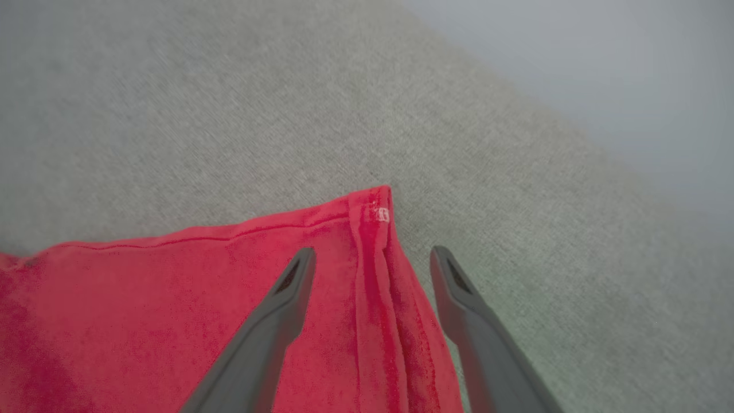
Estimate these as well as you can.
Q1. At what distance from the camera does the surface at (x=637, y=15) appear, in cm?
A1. 21.5

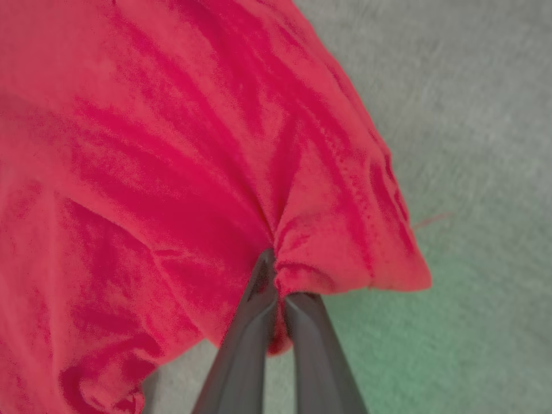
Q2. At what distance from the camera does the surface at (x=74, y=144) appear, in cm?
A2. 11.9

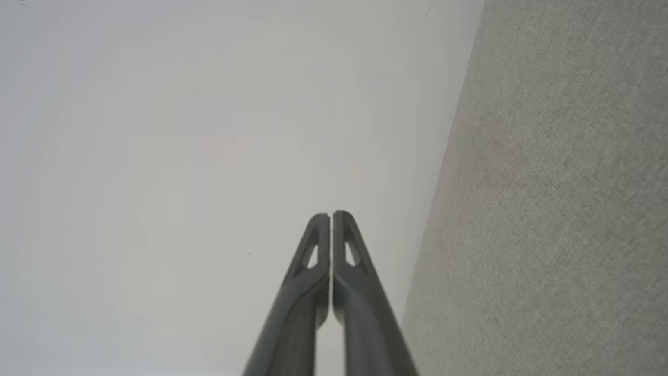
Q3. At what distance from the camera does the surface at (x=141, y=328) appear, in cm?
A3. 85.0

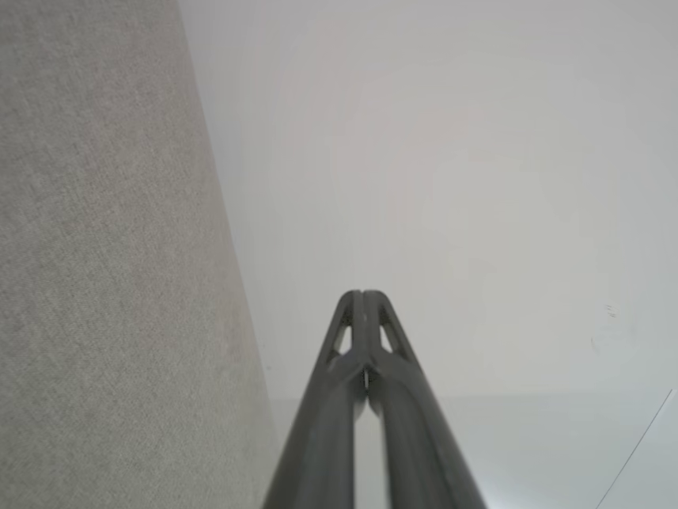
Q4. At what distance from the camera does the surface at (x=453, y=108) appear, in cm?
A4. 50.4

